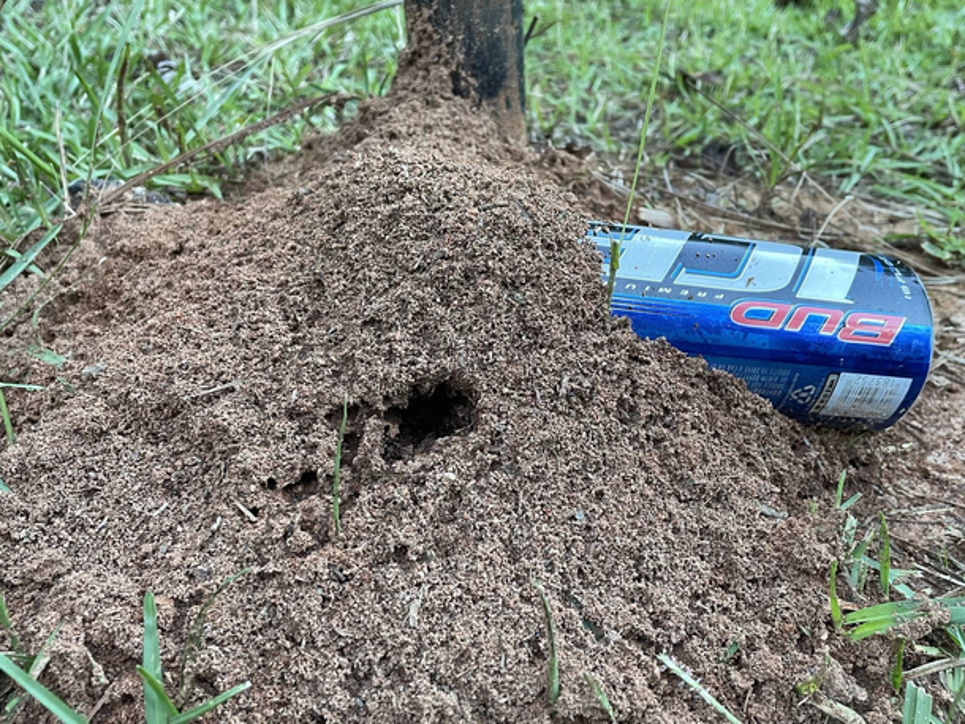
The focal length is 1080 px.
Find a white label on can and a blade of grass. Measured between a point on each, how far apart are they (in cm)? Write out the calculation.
White label on can: pixel (866, 397), depth: about 42.3 cm
Blade of grass: pixel (339, 471), depth: about 36.8 cm
Offset across the image: about 20.1 cm
Depth offset = 42.3 - 36.8 = 5.5 cm
Straight-line distance = sqrt(offset across the image^2 + depth offset^2) = sqrt(20.1^2 + 5.5^2) = 20.8 cm
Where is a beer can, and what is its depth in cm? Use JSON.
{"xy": [780, 318], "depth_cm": 41.3}
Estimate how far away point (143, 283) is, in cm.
43.5
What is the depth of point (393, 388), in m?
0.382
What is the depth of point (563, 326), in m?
0.393
